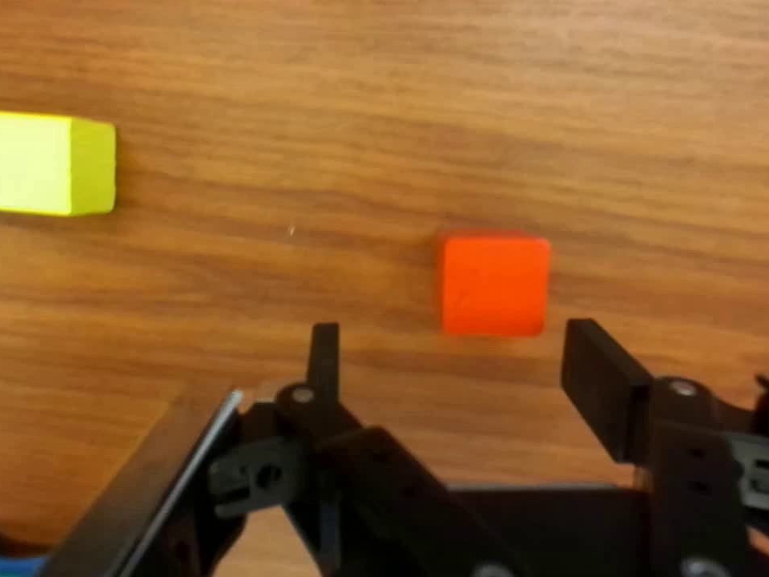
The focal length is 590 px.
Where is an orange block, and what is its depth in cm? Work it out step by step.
Pixel: (493, 261)
Edges: (440, 283), (547, 283)
Size in the image = 547 - 440 = 107 px
Physical size ~ 3.1 cm
Depth = focal length * physical size / size in the image = 590 * 3.1 / 107 = 17.1 cm
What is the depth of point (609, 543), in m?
0.084
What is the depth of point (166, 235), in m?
0.207
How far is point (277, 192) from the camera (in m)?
0.201
